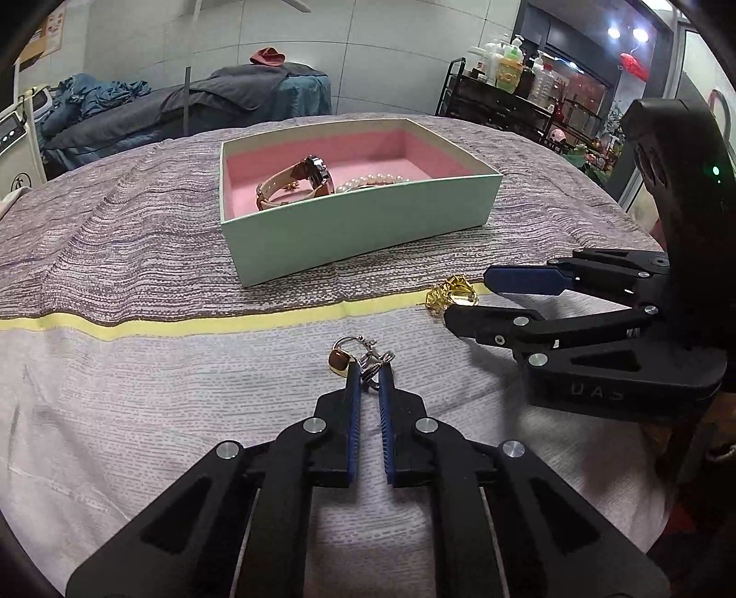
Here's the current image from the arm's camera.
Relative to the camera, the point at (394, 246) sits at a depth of 19.4cm.
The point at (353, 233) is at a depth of 16.7cm.
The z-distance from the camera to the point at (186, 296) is 14.8cm.
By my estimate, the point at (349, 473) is 6.4cm from the camera.
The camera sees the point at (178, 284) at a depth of 15.3cm.
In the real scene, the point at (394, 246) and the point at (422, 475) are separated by 15.4cm, point to point.
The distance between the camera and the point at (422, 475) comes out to 6.4cm.
